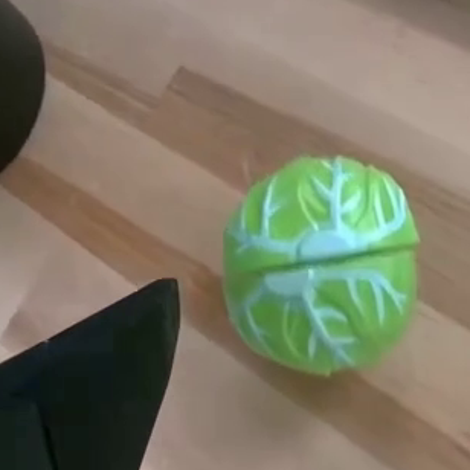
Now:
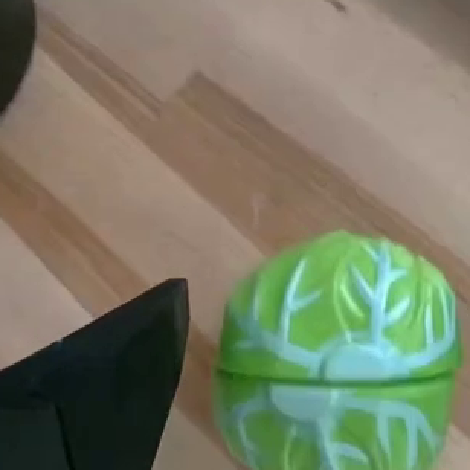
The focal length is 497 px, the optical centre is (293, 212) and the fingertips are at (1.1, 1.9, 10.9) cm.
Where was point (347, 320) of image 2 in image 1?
[312, 215]
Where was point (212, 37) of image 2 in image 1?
[187, 36]
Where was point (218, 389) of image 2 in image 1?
[228, 293]
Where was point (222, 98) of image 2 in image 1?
[205, 85]
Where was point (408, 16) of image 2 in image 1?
out of view
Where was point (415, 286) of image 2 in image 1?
[364, 183]
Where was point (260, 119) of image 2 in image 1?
[239, 96]
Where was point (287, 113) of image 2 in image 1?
[258, 85]
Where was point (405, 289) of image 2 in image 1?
[356, 186]
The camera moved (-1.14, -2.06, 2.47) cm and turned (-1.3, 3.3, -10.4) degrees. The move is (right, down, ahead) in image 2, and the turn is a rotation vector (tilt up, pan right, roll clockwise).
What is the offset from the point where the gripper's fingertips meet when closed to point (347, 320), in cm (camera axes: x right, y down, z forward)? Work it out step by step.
Same point in image 1: (312, 215)
Lens distortion: small
With the camera's turn undone = (312, 215) rotated by (1.3, -3.3, 10.4) degrees = (284, 205)
Shift in y = 205 − 320 = -115 px
Pixels from centre = 205 − 212 = -7 px
Depth = (focal length × move down − pixels from centre × move ahead) ÷ shift = (497 × (-2.06) − (-7) × 2.47) ÷ (-115) = (-1023.82 − (-17.29)) ÷ (-115) = -1006.53 ÷ (-115) = 8.8 cm
Right of the camera = (x − centre x) × depth ÷ focal length = (347 − 293) × 8.8 ÷ 497 = 1.0 cm
Down from the camera = (y − centre y) × depth ÷ focal length = (320 − 212) × 8.8 ÷ 497 = 1.9 cm
Offset = (right, down, depth) − fingertips = (1.0, 1.9, 8.8) − (1.1, 1.9, 10.9) = (-0.1, 0.0, -2.1) cm
Would closing now pinch that exact spot? yes
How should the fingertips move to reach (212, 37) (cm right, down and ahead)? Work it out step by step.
Same point in image 1: (187, 36)
Lens distortion: small
With the camera's turn undone = (187, 36) rotated by (1.3, -3.3, 10.4) degrees = (191, 2)
Shift in y = 2 − 37 = -35 px
Pixels from centre = 2 − 212 = -210 px
Depth = (focal length × move down − pixels from centre × move ahead) ÷ shift = (497 × (-2.06) − (-210) × 2.47) ÷ (-35) = (-1023.82 − (-518.7)) ÷ (-35) = -505.12 ÷ (-35) = 14.4 cm
Right of the camera = (x − centre x) × depth ÷ focal length = (212 − 293) × 14.4 ÷ 497 = -2.3 cm
Down from the camera = (y − centre y) × depth ÷ focal length = (37 − 212) × 14.4 ÷ 497 = -5.1 cm
Offset = (right, down, depth) − fingertips = (-2.3, -5.1, 14.4) − (1.1, 1.9, 10.9) = (-3.4, -7.0, 3.5) cm
Would closing now pinch that exact spot? no
